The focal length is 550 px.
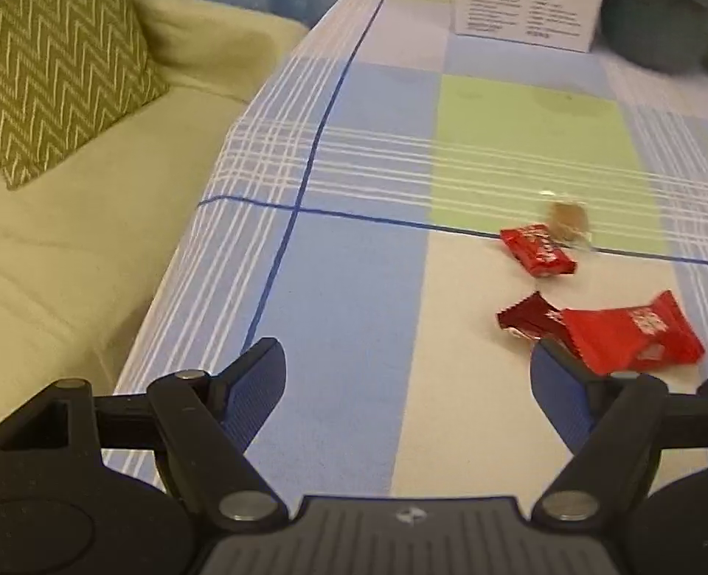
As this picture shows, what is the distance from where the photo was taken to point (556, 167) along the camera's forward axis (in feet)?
1.111

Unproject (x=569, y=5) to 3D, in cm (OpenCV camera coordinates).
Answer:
(19.2, -25.1, 42.2)

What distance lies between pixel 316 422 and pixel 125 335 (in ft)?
1.795

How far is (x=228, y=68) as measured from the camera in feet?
3.159

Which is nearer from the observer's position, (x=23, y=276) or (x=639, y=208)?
(x=639, y=208)

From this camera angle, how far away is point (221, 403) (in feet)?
0.341

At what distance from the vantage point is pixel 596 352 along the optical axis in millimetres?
228

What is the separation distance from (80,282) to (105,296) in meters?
0.049

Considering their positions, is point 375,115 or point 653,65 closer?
point 375,115

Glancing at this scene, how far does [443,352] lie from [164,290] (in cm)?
14.8

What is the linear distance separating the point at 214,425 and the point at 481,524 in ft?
0.147

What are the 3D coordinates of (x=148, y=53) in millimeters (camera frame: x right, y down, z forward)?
(-414, -443, 960)

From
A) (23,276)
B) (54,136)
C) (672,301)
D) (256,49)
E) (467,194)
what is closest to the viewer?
(672,301)

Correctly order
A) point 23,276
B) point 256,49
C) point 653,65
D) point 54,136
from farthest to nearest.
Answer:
point 256,49 > point 54,136 > point 23,276 > point 653,65

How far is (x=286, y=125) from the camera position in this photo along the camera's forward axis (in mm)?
359

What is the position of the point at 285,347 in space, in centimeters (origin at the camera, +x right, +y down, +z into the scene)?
(-3.2, 2.8, 25.6)

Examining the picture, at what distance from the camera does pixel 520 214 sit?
311 millimetres

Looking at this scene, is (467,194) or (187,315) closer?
(187,315)

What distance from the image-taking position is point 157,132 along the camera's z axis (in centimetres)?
90.9

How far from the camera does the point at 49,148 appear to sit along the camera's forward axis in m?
0.839

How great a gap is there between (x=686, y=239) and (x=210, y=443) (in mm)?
319

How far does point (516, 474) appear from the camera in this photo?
8.43 inches

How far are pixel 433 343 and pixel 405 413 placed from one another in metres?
0.040
